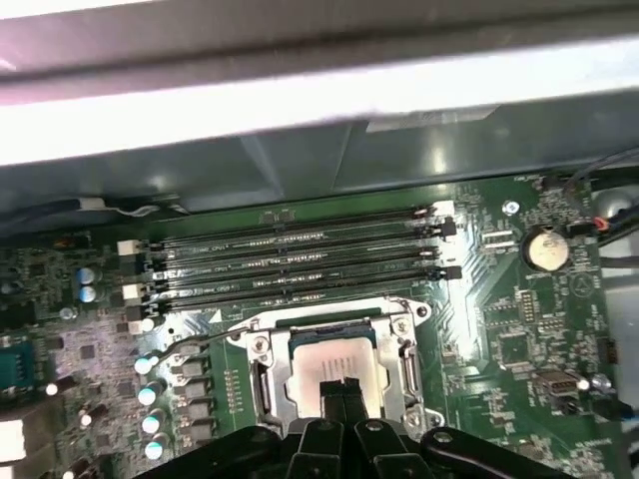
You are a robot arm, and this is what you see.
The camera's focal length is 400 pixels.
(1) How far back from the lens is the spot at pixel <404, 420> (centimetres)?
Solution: Roughly 19 cm.
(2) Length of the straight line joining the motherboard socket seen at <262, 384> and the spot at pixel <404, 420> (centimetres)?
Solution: Roughly 7 cm.
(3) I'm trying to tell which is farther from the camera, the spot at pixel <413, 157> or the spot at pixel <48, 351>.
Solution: The spot at pixel <48, 351>.
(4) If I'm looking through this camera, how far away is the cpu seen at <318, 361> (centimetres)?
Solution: Roughly 19 cm.
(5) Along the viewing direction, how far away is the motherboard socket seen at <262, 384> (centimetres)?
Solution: Roughly 19 cm.
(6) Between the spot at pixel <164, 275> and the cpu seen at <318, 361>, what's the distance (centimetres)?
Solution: Roughly 9 cm.
